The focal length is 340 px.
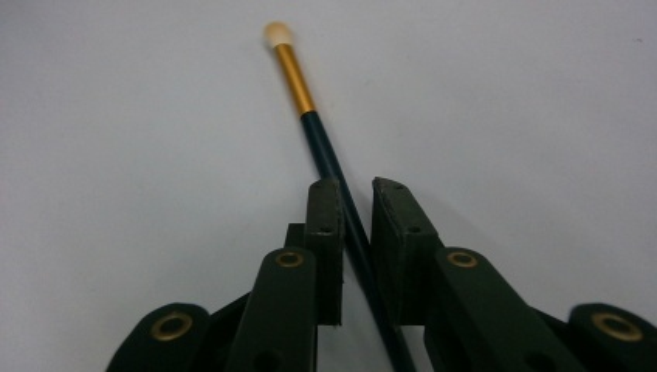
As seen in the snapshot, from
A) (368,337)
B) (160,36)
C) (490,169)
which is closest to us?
(368,337)

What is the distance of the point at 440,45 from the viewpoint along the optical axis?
0.466 feet

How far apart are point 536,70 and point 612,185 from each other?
53 mm

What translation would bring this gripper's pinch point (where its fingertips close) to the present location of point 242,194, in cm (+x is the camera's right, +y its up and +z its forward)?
(-3.8, 0.4, 0.3)

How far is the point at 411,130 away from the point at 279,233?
61 millimetres

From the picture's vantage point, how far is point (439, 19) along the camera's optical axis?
0.15 metres

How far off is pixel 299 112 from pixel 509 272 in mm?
89

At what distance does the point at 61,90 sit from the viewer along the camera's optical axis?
13.4cm

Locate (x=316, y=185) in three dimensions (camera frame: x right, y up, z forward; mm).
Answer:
(-3, 0, 89)

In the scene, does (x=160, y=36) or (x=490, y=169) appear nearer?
(x=490, y=169)

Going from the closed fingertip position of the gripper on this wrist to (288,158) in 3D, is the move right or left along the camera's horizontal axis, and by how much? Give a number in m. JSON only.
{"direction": "left", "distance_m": 0.023}

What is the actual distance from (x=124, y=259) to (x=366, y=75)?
0.11 metres

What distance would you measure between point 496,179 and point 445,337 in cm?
7.1

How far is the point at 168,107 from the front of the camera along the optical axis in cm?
13.0

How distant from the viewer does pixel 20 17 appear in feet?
0.49

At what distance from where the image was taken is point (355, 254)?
3.52 inches

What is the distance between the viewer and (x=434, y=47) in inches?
5.58

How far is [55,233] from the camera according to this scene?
111mm

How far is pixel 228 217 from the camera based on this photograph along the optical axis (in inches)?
4.41

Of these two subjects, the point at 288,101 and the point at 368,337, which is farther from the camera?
the point at 288,101

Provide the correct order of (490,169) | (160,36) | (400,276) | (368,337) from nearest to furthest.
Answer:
(400,276)
(368,337)
(490,169)
(160,36)

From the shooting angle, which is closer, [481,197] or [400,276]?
[400,276]

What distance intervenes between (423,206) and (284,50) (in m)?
0.08

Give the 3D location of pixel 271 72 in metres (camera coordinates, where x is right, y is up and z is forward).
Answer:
(-0.023, 0.046, 0.137)

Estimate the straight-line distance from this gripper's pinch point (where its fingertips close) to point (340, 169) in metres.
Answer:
0.01

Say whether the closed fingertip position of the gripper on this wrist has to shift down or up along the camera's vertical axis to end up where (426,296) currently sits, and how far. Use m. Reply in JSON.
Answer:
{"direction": "down", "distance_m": 0.017}

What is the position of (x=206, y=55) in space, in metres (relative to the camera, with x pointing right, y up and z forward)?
(-0.051, 0.055, 0.141)
